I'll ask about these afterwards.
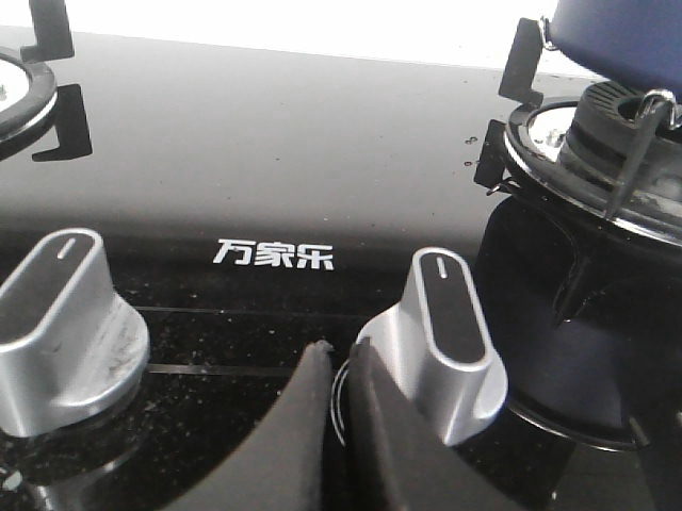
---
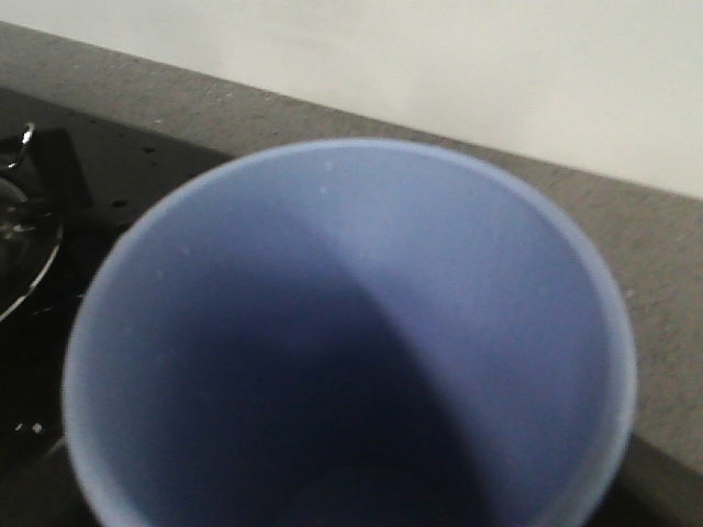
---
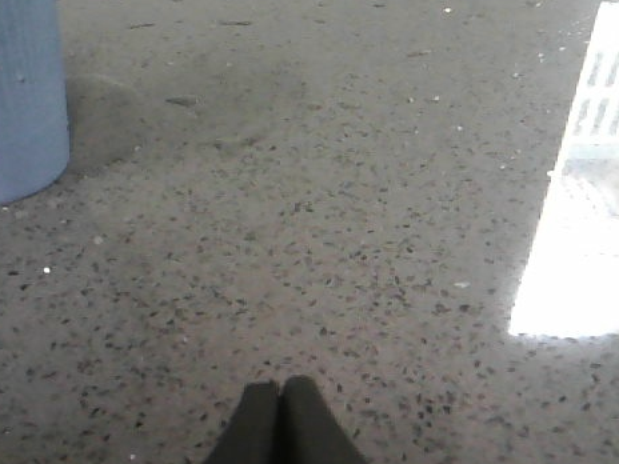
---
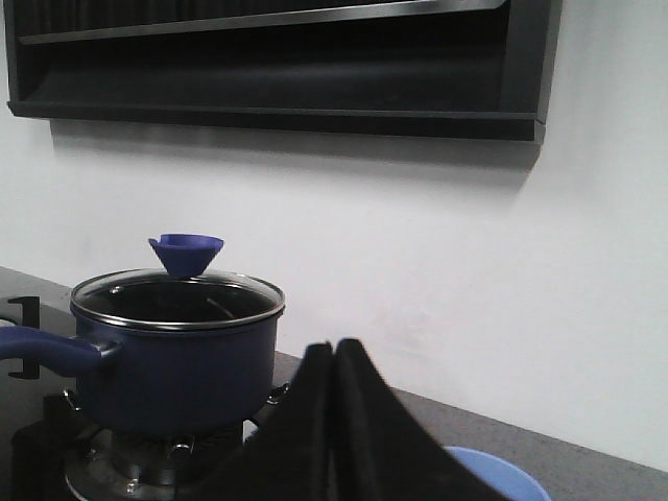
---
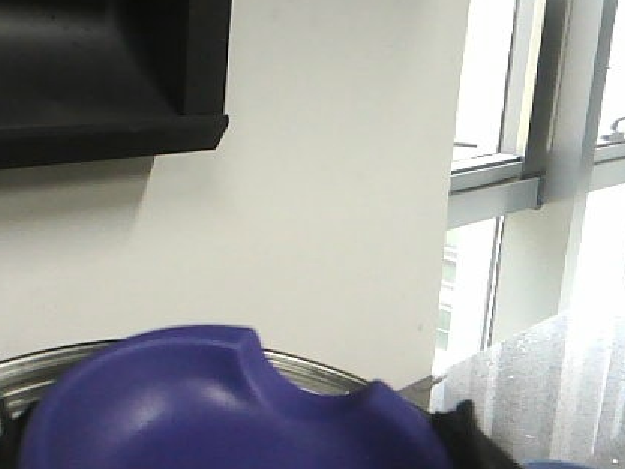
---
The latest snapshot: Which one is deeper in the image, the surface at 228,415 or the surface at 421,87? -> The surface at 421,87
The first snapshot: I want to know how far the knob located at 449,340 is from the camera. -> 0.114 m
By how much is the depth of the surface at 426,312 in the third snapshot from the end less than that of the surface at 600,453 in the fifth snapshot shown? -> 0.537 m
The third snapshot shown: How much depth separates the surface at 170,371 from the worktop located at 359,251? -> 0.047 m
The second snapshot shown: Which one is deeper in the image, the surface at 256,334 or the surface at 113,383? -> The surface at 256,334
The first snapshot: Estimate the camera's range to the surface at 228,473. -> 0.064 m
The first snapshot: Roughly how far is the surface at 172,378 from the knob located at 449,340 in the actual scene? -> 0.084 m
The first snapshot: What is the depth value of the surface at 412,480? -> 0.062 m
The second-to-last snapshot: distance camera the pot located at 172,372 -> 0.356 m
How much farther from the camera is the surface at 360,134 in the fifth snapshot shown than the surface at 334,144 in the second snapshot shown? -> 0.557 m
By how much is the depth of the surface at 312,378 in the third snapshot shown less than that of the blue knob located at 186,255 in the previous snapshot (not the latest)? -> 0.238 m
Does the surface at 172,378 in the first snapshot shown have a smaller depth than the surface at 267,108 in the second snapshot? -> Yes
